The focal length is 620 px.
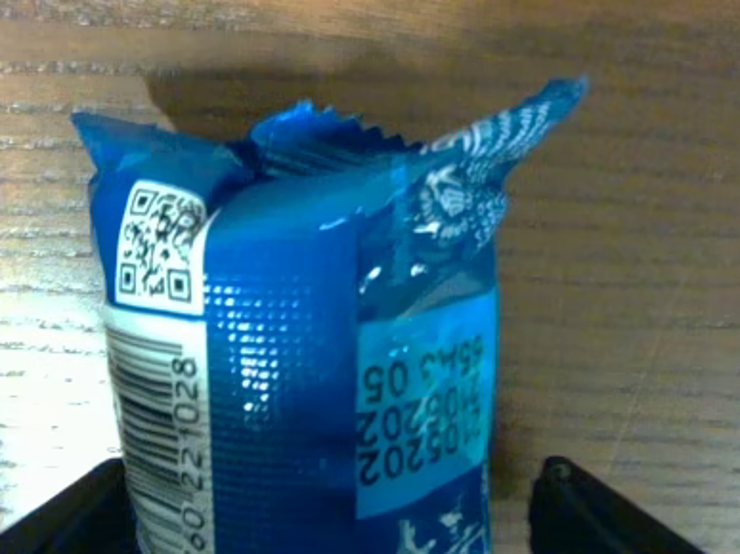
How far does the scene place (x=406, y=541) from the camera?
0.185 feet

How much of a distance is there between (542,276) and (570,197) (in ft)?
0.041

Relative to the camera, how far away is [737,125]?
9.7 centimetres

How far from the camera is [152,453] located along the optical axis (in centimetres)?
5.6

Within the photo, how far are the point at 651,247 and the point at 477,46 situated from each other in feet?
0.133

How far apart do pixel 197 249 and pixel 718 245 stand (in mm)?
84

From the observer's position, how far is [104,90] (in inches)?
3.40

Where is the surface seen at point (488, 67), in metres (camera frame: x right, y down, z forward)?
(0.017, -0.030, 0.092)

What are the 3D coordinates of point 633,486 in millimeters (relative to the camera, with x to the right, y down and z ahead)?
(43, 34, 104)

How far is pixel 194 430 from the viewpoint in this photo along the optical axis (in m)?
0.053

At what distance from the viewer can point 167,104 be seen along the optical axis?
0.088 meters

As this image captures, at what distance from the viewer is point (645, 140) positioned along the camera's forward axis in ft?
0.314

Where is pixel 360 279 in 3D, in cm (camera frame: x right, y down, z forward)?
(-0.1, 0.0, 5.0)

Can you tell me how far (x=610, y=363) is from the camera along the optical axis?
100mm

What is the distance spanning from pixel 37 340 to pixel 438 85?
0.233 feet

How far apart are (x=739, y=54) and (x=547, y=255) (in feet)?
0.133

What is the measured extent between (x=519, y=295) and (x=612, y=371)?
20 mm

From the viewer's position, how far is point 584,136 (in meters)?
0.095
